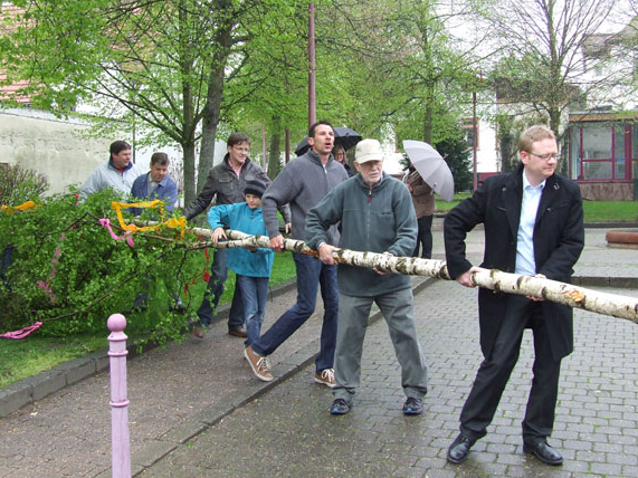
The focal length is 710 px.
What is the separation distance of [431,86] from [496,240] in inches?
965

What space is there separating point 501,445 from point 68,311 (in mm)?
4188

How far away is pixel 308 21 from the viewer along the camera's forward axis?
15.4m

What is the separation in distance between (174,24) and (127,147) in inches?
314

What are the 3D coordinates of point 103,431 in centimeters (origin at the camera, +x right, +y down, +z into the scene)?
(-144, 129, 476)

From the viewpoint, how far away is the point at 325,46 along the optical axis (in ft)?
54.6

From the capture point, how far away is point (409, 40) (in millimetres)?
27136

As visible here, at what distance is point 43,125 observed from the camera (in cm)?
2684

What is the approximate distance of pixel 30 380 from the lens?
17.9ft

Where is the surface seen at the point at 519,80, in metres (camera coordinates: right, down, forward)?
(7.40, -5.85, 25.87)

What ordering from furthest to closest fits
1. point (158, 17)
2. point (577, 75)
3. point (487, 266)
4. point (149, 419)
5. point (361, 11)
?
1. point (577, 75)
2. point (361, 11)
3. point (158, 17)
4. point (149, 419)
5. point (487, 266)

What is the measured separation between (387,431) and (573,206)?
6.21 feet

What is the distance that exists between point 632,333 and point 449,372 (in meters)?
2.58

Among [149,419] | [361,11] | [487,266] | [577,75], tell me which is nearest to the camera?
[487,266]

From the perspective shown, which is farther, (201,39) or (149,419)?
(201,39)

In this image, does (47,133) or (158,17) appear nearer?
(158,17)

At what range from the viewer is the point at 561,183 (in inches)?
159

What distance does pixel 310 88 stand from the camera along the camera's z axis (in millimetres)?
15247

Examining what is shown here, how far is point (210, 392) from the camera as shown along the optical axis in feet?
18.3

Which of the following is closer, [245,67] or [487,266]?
[487,266]

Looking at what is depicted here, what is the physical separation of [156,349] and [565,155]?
2926cm

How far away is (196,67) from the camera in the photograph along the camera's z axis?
1692 centimetres

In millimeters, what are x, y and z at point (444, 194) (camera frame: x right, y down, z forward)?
(1190, -420, 6681)
